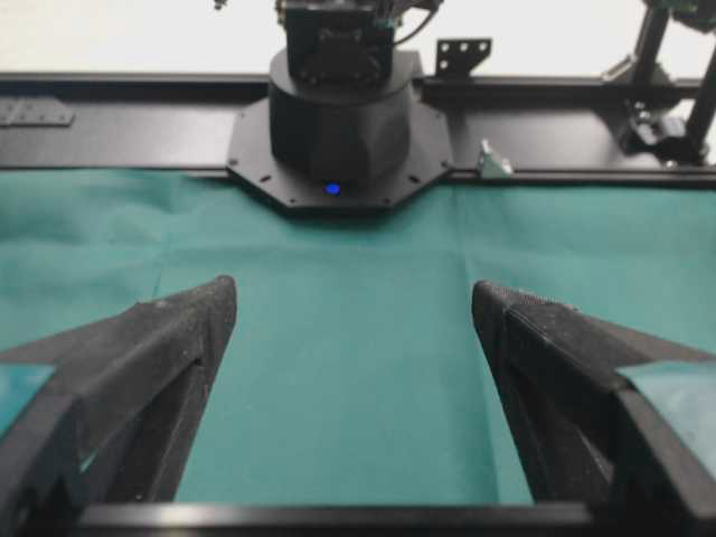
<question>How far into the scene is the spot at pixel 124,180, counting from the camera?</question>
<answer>61.8 centimeters</answer>
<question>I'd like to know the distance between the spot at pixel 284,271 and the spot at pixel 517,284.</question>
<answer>17.9 centimeters</answer>
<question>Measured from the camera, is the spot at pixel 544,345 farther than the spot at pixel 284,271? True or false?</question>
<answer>false</answer>
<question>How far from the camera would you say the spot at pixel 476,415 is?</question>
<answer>45.9 centimeters</answer>
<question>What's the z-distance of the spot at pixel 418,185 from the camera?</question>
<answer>60.0 centimeters</answer>
